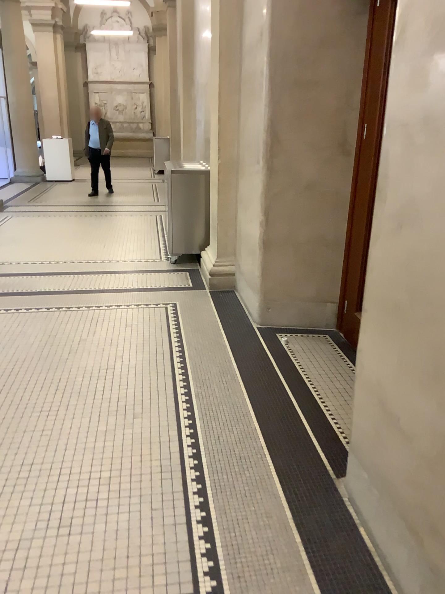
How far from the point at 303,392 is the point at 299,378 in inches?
6.8

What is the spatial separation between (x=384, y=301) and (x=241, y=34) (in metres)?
3.04

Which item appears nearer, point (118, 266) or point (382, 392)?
point (382, 392)

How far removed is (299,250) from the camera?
3.60 m

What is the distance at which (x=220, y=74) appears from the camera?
432cm

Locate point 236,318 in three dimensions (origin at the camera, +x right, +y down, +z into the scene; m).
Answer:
(0.10, 0.18, 3.94)

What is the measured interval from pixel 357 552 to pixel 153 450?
101cm

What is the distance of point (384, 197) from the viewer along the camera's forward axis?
5.42 ft

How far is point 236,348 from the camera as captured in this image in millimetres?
3428

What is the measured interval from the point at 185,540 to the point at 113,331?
2.01 m

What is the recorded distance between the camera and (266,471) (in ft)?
7.33

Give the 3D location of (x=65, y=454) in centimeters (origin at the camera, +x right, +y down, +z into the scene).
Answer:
(-74, 75, 231)

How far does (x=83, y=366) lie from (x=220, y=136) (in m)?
2.48

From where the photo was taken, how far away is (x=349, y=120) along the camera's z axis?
3.28m

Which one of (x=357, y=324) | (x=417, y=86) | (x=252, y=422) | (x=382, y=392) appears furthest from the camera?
(x=357, y=324)

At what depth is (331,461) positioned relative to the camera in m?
2.29

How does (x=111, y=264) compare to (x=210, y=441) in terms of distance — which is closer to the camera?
(x=210, y=441)

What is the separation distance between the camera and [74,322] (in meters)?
3.80

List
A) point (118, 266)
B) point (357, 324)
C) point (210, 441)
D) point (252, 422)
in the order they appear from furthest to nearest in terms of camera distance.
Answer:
point (118, 266), point (357, 324), point (252, 422), point (210, 441)

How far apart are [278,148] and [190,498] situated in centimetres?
231

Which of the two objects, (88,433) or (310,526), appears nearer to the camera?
(310,526)

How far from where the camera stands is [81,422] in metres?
2.55

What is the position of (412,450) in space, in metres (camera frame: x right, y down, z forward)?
(0.58, 0.48, 1.52)
